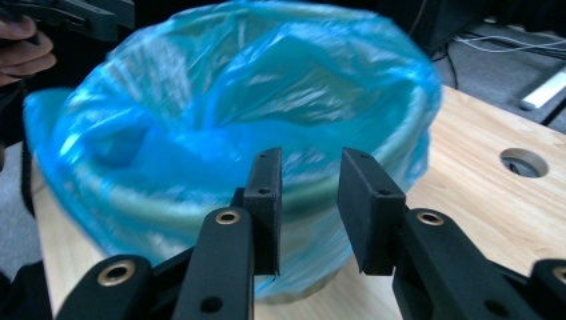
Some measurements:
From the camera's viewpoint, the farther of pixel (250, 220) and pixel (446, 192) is pixel (446, 192).
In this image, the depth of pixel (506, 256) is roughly 282 mm.
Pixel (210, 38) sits 246 mm from the camera.
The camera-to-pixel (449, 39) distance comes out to 1620 mm.
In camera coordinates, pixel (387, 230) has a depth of 76 mm.
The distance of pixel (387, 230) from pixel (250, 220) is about 36 mm.
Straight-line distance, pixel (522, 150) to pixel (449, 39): 1549 mm.
